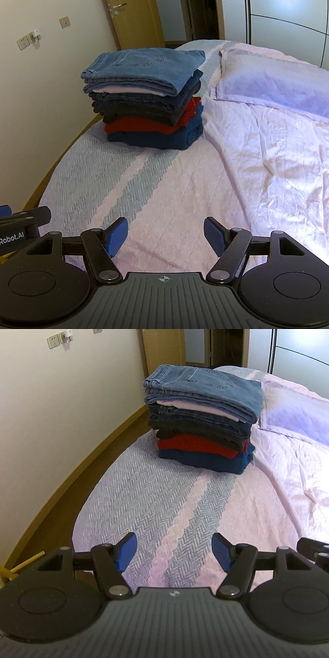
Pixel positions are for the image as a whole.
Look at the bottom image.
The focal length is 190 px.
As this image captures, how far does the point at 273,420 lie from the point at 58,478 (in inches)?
54.61

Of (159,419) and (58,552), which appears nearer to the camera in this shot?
(58,552)

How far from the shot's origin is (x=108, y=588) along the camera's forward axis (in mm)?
63

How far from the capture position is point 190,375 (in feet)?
1.489

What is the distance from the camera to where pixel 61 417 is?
1063 mm

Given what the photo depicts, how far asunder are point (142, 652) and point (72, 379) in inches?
54.76

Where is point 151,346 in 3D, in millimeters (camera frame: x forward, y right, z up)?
(1328, -141, 1338)

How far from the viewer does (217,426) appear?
45.4cm

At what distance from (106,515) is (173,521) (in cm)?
16.7

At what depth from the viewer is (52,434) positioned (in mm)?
1048

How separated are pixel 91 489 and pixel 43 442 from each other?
1.628ft

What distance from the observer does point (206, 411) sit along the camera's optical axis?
436 mm

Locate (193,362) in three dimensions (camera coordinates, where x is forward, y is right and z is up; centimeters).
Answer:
(254.5, 44.4, 215.6)

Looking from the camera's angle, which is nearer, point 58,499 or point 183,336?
point 58,499

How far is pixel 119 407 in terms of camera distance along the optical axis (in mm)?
1504

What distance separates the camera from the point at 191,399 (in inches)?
16.73

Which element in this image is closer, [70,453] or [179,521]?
[179,521]
